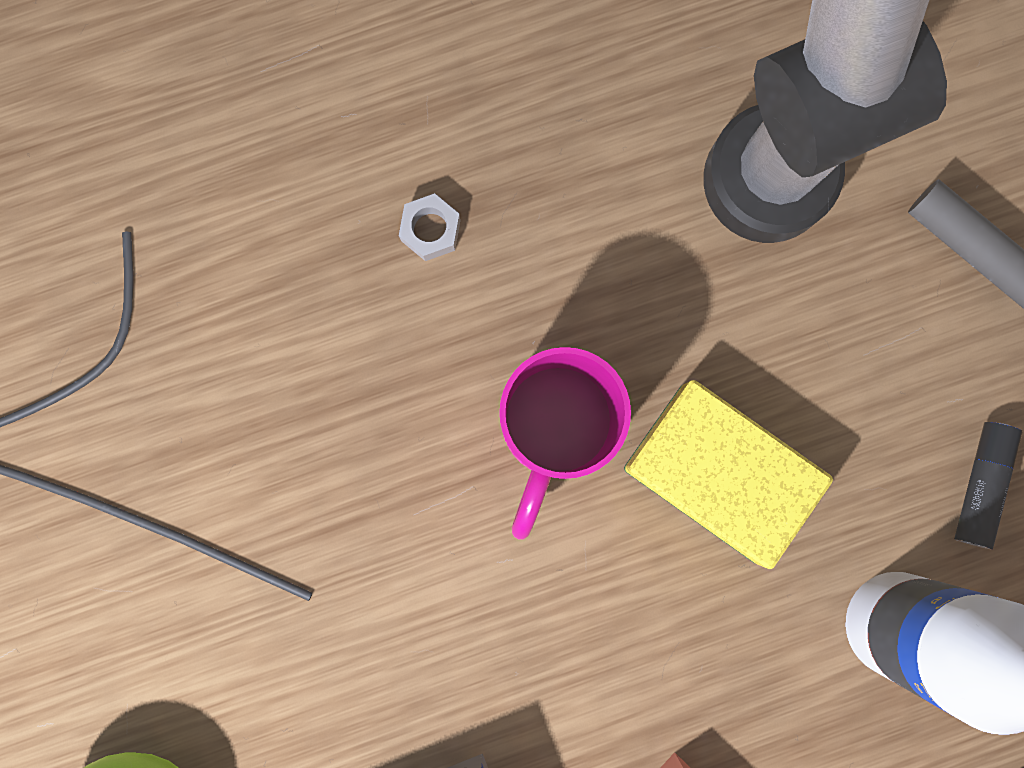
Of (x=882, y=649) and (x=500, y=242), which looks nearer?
(x=882, y=649)

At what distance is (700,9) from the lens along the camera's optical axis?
0.674 meters

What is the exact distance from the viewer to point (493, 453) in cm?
65.5

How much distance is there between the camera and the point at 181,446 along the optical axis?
2.149 ft

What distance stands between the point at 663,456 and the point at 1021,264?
23.3cm

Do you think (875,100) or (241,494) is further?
(241,494)

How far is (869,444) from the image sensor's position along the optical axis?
65.5cm

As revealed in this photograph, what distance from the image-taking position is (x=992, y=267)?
642 millimetres

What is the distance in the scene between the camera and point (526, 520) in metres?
0.576

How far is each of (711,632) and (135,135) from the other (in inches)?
17.58

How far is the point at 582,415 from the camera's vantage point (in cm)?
65.2

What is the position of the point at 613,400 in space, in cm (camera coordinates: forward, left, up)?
(61.3, -5.5, -0.9)

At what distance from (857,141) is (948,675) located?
0.240 meters

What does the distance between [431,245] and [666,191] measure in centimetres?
14.3

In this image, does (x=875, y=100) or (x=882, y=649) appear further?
(x=882, y=649)

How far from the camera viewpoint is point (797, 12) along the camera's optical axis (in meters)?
0.674

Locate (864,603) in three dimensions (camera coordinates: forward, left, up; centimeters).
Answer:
(62.5, -19.6, -12.2)
